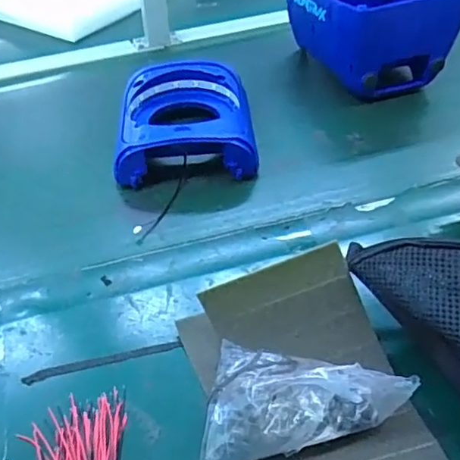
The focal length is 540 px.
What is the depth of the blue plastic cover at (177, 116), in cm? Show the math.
Edge pixels: (114, 153), (258, 154)
Real size ≈ 18.8 cm
Apparent size = √((258 − 114)² + (154 − 153)²) = 144 px
Distance = focal length × real size / apparent size = 540 × 18.8 / 144 = 70.5 cm
